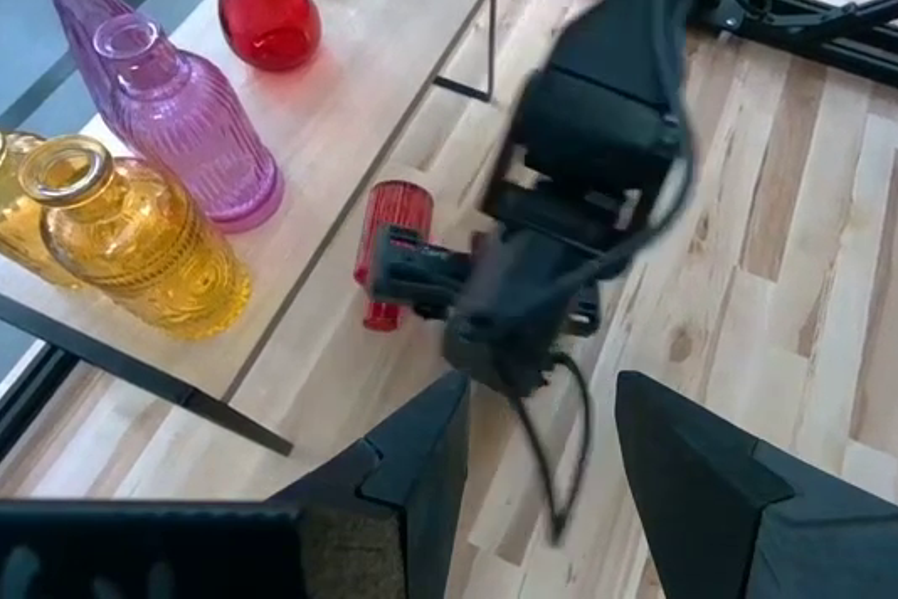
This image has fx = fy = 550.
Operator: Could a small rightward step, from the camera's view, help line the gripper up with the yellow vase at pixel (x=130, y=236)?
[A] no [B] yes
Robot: [A] no
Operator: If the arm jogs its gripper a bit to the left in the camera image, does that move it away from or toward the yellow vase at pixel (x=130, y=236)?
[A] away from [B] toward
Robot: [B] toward
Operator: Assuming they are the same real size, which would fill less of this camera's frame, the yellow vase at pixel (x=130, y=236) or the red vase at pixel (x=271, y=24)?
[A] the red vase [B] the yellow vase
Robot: [A] the red vase
